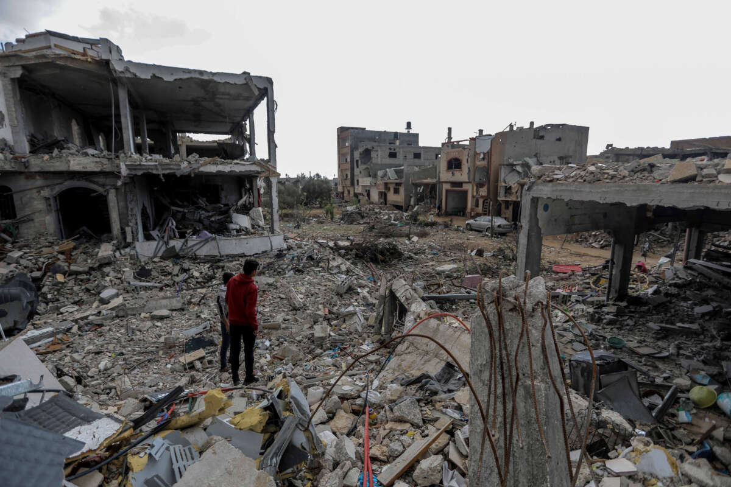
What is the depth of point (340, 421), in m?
4.04
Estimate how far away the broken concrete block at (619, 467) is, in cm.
328.8
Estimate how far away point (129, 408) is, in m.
4.51
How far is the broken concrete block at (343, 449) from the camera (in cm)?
345.3
